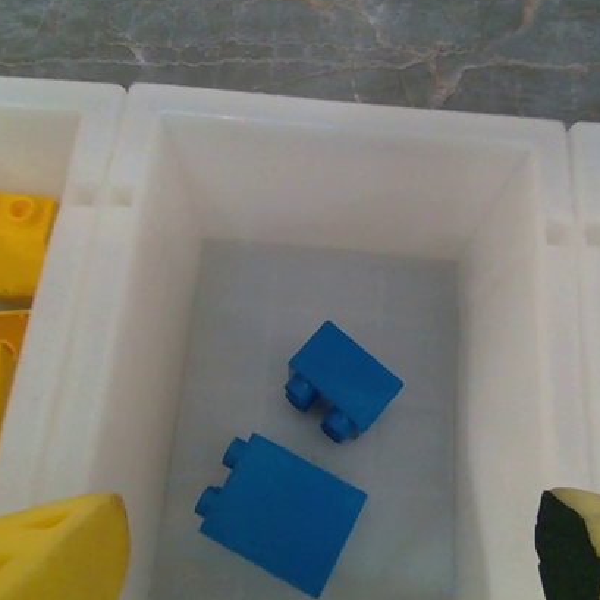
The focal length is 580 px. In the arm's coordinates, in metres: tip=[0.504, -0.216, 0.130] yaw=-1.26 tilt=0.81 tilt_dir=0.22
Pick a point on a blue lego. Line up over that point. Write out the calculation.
Blue lego: at (283, 512)
Going straight down, the gripper lands at: (303, 520)
Gap right in the picture ≈ -0.004 m
Gap up in the picture ≈ 0.002 m
Picture right, in the arm's axes = (cos(yaw), sin(yaw)) = (cos(-1.26), sin(-1.26)) = (0.306, -0.952)
Picture up, in the arm's axes = (-sin(yaw), cos(yaw)) = (0.952, 0.306)
Move = gap right * picture right + gap up * picture up = -0.004 * (0.306, -0.952) + 0.002 * (0.952, 0.306) = (0.001, 0.004) m
New position = tip + move = (0.504, -0.216) + (0.001, 0.004) = (0.505, -0.212) m
Length of the move = sqrt(0.001^2 + 0.004^2) = 0.004 m
Already lined up (within 0.02 m)? 0.004 < 0.02, so yes
